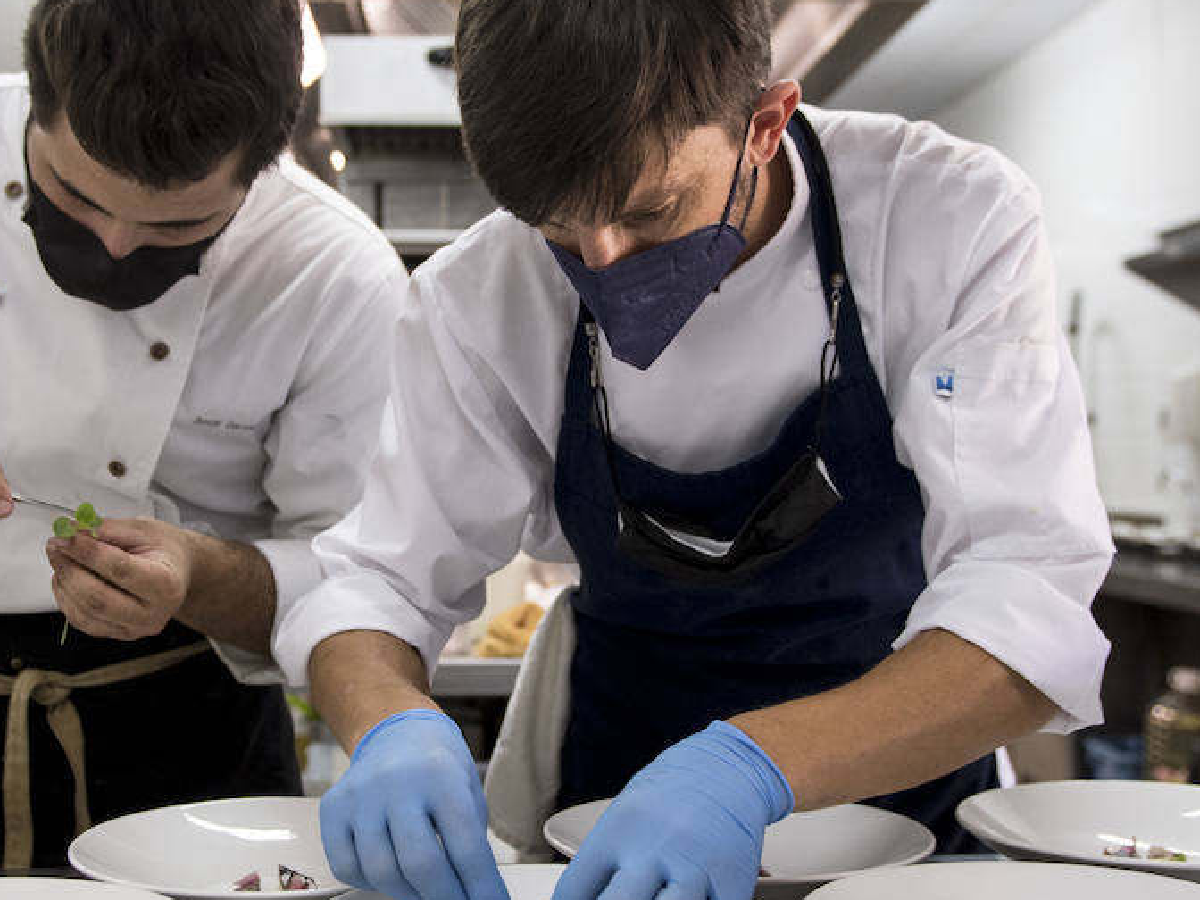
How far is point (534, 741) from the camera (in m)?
1.805
